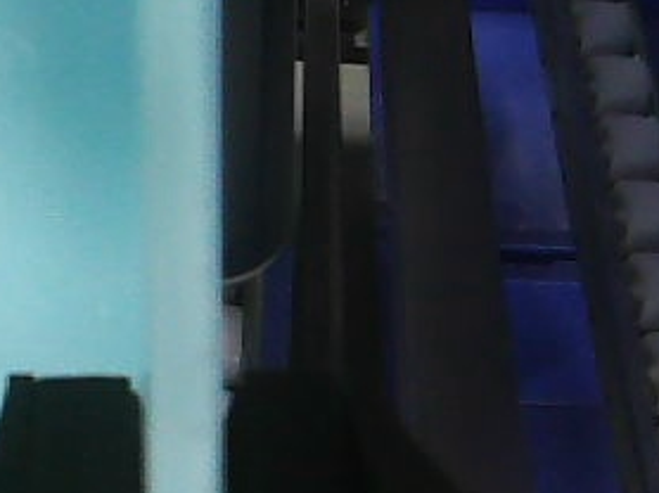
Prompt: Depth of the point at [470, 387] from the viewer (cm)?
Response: around 39.4 centimetres

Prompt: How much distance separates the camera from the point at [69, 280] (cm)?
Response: around 19.1 centimetres

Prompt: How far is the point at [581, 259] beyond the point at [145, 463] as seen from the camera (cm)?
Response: around 40.6 centimetres

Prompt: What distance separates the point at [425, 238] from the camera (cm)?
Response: around 43.1 centimetres

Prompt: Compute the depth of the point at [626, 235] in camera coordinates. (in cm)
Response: around 40.3 centimetres

